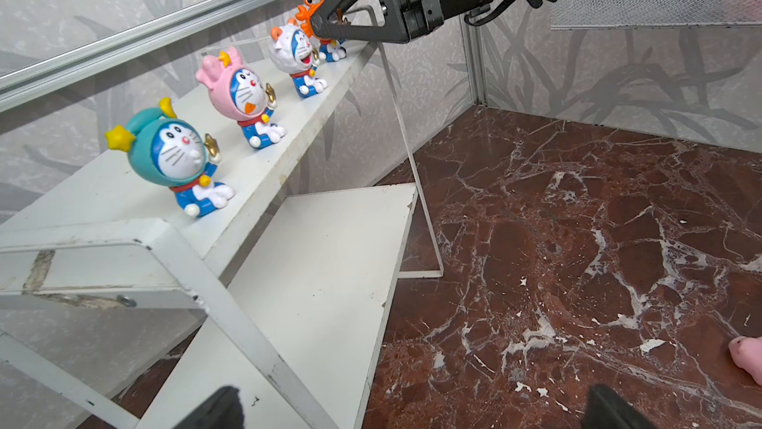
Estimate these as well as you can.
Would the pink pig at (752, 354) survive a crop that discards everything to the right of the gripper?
no
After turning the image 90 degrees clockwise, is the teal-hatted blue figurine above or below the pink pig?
above
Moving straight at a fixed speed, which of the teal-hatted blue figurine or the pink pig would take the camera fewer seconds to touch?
the teal-hatted blue figurine
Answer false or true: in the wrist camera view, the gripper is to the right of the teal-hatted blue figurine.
true
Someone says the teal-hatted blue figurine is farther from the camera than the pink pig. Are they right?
no
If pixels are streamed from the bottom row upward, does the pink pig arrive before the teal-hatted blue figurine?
yes
